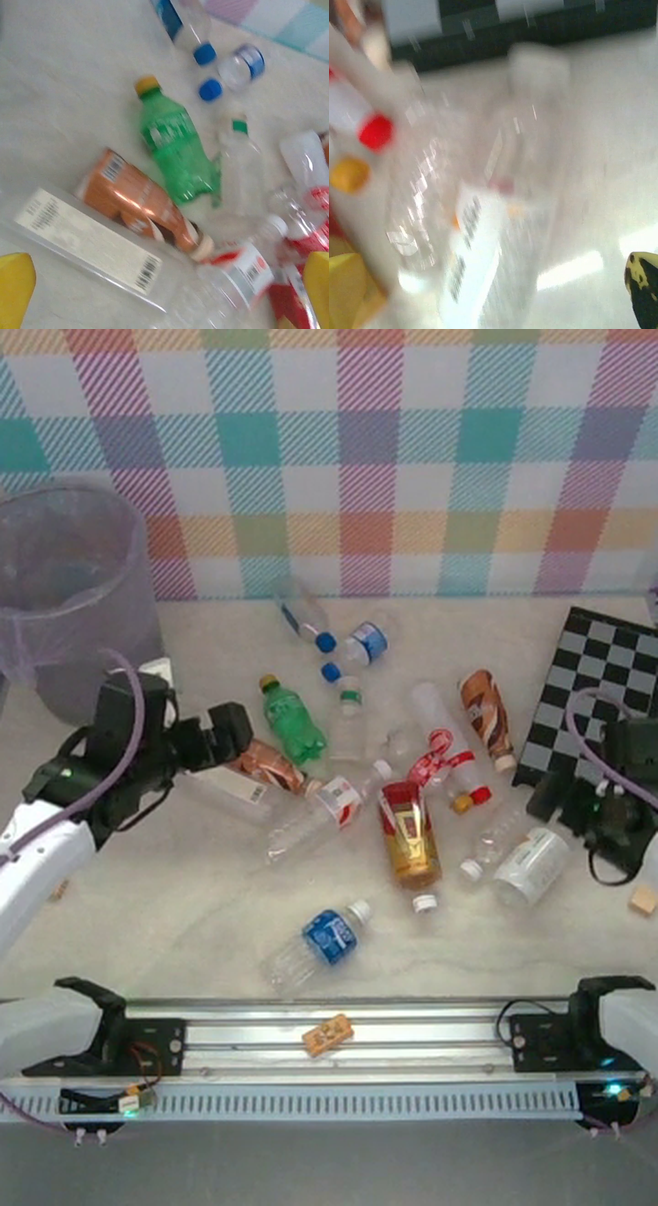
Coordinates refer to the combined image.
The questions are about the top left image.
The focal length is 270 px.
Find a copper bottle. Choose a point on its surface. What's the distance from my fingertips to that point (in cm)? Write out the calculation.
Where the fingertips would meet: pixel (169, 267), depth ≈ 9.3 cm
Copper bottle: pixel (135, 200), depth ≈ 25.6 cm
Ahead = object depth − fingertip depth = 25.6 − 9.3 = 16.3 cm
Right of the fingertips ≈ -3.0 cm
Down from the fingertips ≈ -0.2 cm
Total distance = √(ahead² + right² + down²) = √(16.3² + (-3.0)² + (-0.2)²) = 16.6 cm
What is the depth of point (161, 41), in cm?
41.7
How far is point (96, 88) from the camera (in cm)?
34.5
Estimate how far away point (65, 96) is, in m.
0.32
